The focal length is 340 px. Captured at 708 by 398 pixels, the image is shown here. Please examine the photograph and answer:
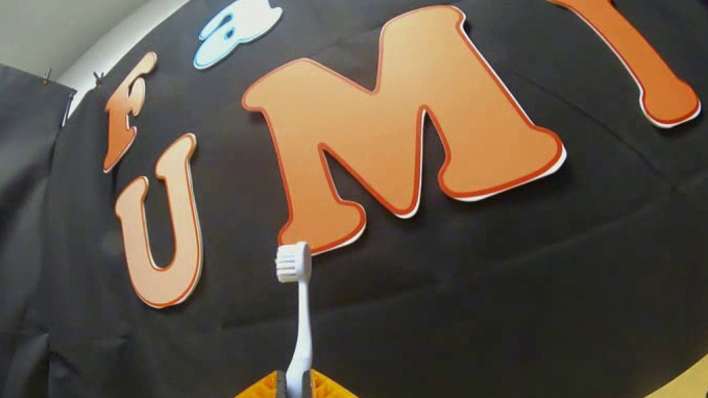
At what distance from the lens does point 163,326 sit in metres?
0.479

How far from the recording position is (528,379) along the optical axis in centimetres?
28.0

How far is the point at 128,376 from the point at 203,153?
1.790ft

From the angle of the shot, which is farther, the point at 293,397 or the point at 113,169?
the point at 113,169

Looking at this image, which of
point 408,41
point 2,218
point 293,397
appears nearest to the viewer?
point 293,397

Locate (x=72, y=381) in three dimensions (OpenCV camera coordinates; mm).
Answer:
(-680, 513, 487)

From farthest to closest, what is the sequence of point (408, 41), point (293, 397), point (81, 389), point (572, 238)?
point (81, 389), point (408, 41), point (572, 238), point (293, 397)

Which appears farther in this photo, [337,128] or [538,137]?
[337,128]

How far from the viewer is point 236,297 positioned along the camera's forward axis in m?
0.433

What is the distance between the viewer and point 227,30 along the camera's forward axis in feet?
1.942

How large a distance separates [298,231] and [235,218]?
0.369 ft

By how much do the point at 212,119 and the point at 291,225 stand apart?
0.277 m

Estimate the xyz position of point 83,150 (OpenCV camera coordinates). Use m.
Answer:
(-0.758, -0.185, 0.727)

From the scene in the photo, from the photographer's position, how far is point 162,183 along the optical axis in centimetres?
55.4

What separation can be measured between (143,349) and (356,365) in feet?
1.440

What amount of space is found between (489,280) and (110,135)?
924mm

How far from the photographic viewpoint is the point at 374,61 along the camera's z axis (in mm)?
421

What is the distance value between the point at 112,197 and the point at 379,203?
634 mm

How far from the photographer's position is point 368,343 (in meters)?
0.354

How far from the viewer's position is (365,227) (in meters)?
0.385

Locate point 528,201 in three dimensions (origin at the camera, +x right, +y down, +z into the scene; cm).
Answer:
(18.6, -0.2, 32.2)

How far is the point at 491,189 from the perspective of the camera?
0.337 meters

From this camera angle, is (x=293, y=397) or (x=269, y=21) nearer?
(x=293, y=397)
